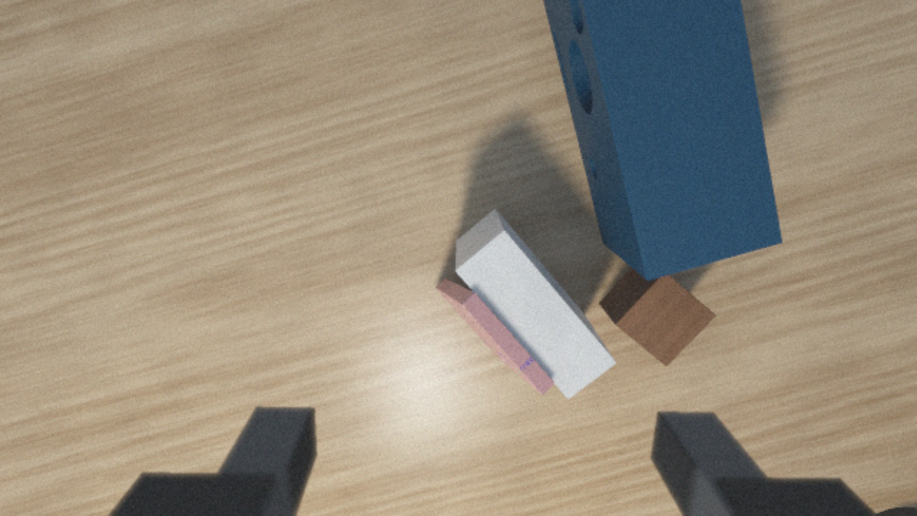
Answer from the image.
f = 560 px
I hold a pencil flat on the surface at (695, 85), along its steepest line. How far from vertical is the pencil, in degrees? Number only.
90
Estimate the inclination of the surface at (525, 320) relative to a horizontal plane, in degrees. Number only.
0
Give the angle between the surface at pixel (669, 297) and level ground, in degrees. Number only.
0
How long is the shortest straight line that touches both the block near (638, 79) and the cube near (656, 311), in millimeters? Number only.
17
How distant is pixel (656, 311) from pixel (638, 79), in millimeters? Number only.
161
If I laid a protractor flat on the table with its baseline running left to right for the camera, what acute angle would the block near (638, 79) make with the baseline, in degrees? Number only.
73
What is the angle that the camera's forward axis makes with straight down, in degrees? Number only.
13
